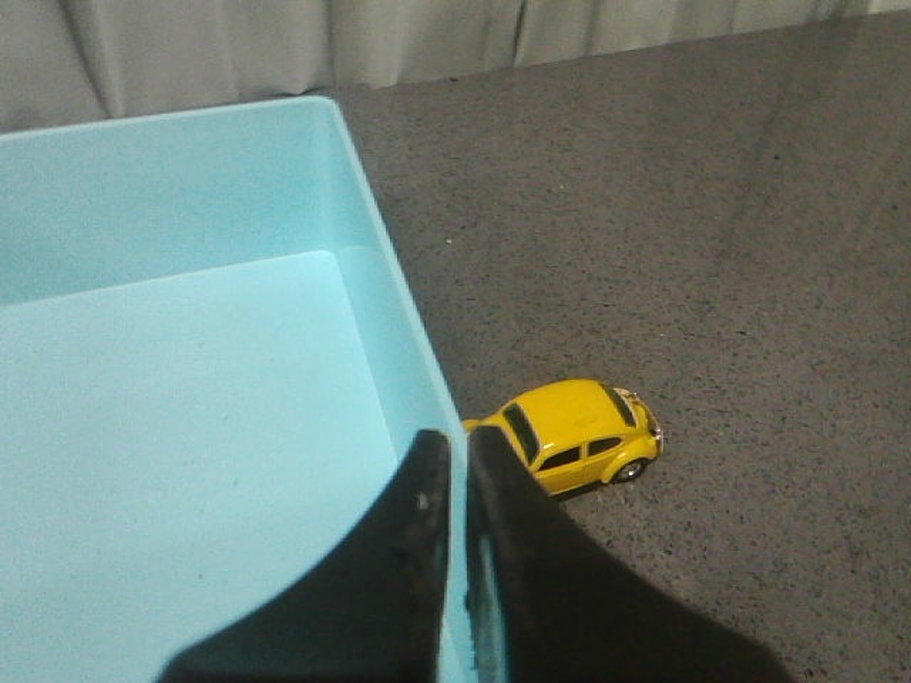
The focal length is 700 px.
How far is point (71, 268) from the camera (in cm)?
39.8
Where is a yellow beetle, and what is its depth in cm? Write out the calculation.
Location: (580, 433)
Edge pixels: (555, 383), (573, 488)
Apparent size = √((573 − 555)² + (488 − 383)²) = 107 px
Real size ≈ 4.8 cm
Distance = focal length × real size ÷ apparent size = 700 × 4.8 ÷ 107 = 31.4 cm
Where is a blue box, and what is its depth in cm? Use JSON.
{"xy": [219, 370], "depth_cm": 37.4}
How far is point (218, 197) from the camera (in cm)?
39.5
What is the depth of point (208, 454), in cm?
33.8
